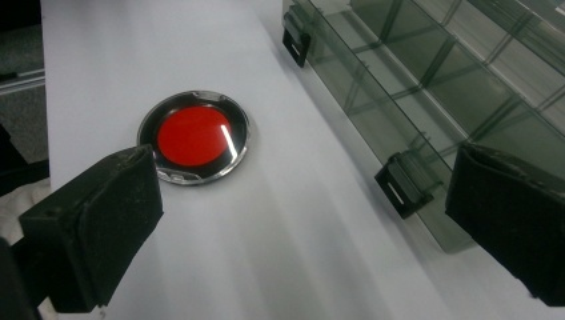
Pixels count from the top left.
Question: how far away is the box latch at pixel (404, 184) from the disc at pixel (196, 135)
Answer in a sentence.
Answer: distance from the disc at pixel (196, 135) to the box latch at pixel (404, 184) is roughly 4.4 inches

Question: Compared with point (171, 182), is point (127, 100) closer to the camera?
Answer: no

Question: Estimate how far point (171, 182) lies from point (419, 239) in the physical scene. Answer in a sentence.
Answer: The real-world distance between point (419, 239) and point (171, 182) is approximately 5.1 inches.

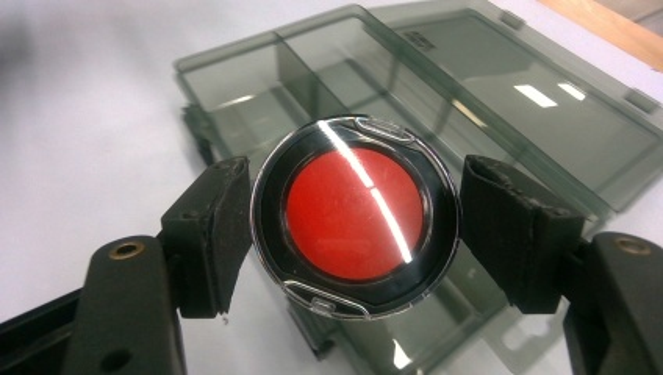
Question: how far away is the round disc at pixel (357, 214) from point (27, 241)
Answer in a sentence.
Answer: distance from point (27, 241) to the round disc at pixel (357, 214) is roughly 7.2 inches

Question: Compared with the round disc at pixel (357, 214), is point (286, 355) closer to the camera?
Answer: no

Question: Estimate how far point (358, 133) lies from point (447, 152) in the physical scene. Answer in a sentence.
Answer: The real-world distance between point (447, 152) and point (358, 133) is approximately 5.4 inches.

